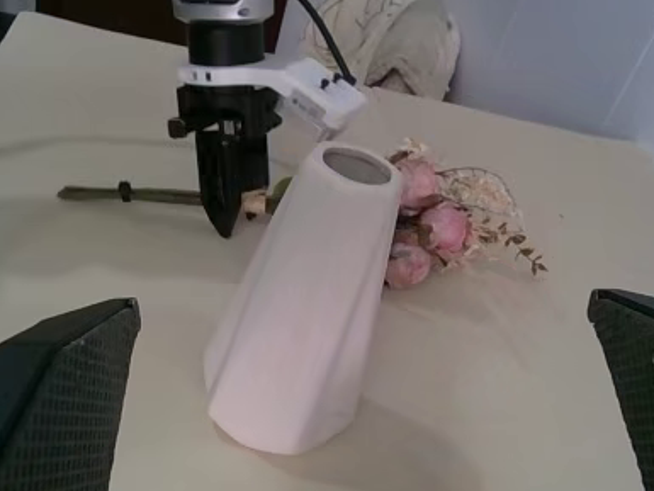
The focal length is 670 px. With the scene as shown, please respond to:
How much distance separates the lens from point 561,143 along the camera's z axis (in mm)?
827

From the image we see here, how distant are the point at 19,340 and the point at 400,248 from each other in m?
0.373

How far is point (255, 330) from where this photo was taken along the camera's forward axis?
28.6 centimetres

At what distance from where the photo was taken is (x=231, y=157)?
411 mm

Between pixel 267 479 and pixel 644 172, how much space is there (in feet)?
2.271

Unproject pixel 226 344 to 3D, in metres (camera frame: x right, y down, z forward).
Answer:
(-0.046, 0.045, 0.305)

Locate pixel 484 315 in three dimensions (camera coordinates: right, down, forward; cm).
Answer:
(10.9, 4.8, 46.5)

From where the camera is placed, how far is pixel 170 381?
338 millimetres

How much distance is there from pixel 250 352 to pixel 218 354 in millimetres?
33

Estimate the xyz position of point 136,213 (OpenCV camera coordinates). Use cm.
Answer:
(-12.7, -2.2, 44.0)

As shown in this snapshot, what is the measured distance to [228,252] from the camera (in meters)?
0.432

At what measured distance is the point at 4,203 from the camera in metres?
0.415

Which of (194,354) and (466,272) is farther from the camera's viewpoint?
(466,272)

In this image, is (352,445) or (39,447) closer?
(39,447)

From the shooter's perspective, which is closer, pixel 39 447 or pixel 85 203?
pixel 39 447

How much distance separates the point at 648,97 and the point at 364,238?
2.599ft

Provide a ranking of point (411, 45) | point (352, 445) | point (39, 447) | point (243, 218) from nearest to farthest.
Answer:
point (39, 447), point (352, 445), point (243, 218), point (411, 45)

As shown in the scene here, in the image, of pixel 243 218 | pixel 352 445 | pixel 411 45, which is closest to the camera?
pixel 352 445

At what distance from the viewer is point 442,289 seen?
0.477 meters

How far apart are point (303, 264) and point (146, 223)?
0.645 feet

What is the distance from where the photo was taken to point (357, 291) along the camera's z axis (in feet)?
0.921

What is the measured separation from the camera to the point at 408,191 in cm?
44.4

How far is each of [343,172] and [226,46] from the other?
147 mm
